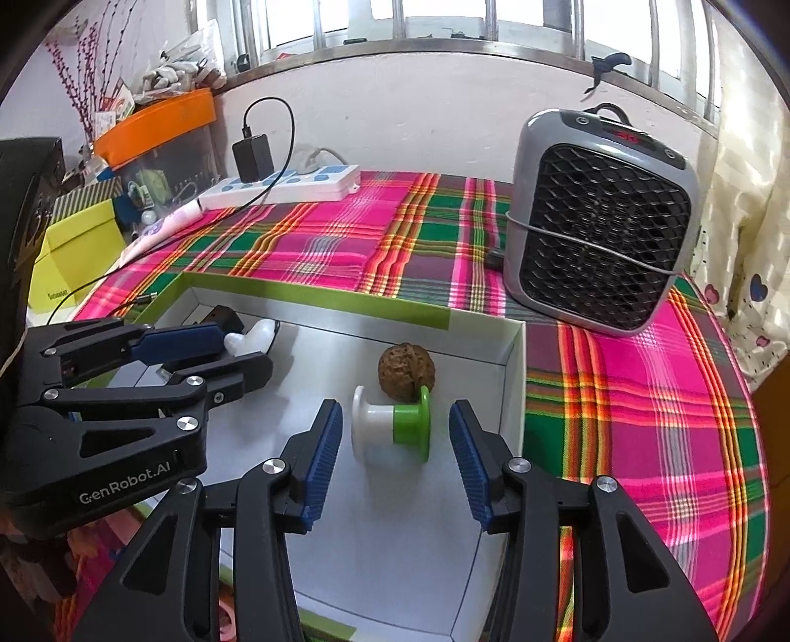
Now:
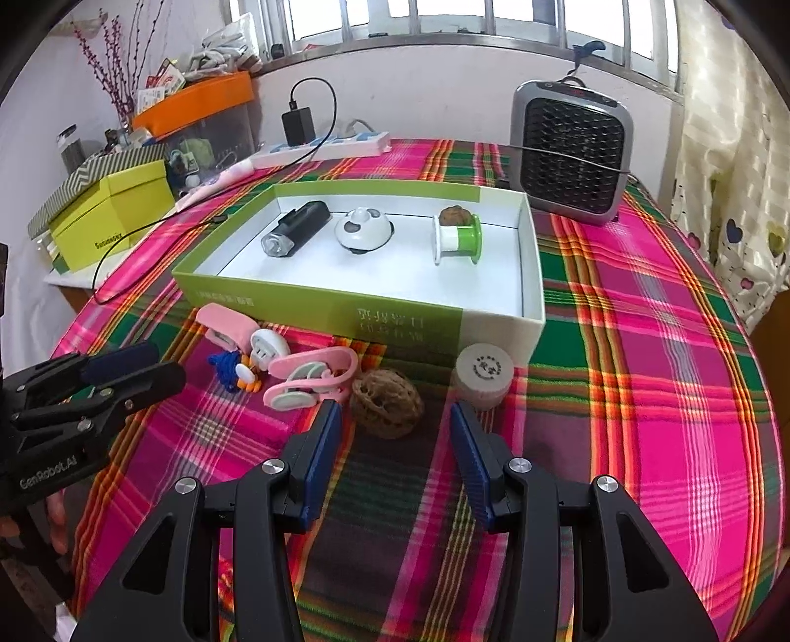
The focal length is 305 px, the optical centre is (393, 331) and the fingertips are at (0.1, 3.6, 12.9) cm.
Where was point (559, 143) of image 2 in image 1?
[588, 224]
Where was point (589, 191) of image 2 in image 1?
[621, 301]
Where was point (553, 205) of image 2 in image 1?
[565, 314]
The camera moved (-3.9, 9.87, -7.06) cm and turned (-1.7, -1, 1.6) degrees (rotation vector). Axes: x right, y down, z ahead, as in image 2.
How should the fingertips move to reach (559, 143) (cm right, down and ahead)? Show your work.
Same point in image 1: (588, 224)
Lens distortion: too large to triangulate
Estimated depth ≈ 19.6 cm
Right of the camera ≈ 14.3 cm
Down from the camera ≈ -16.2 cm
From the fingertips = (right, down, depth) - fingertips = (14.3, -16.2, 19.6) - (0.1, 3.6, 12.9) = (14.2, -19.8, 6.7) cm
Would closing now pinch that exact spot? no
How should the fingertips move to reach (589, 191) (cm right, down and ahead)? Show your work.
Same point in image 1: (621, 301)
Lens distortion: too large to triangulate
Estimated depth ≈ 20.9 cm
Right of the camera ≈ 17.5 cm
Down from the camera ≈ -12.5 cm
From the fingertips = (right, down, depth) - fingertips = (17.5, -12.5, 20.9) - (0.1, 3.6, 12.9) = (17.4, -16.1, 8.0) cm
Would closing now pinch that exact spot? no
